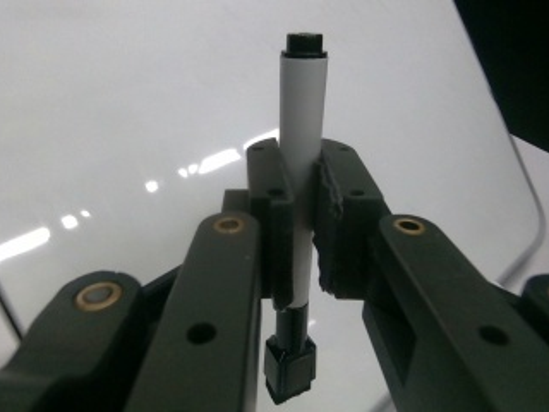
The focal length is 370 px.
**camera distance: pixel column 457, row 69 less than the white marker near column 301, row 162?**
no

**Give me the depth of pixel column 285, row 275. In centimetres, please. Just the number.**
8.8

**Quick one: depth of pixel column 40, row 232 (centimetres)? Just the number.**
16.1

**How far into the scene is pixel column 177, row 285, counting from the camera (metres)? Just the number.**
0.062

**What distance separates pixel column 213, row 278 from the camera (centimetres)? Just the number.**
6.4

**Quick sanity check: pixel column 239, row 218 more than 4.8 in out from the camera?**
no

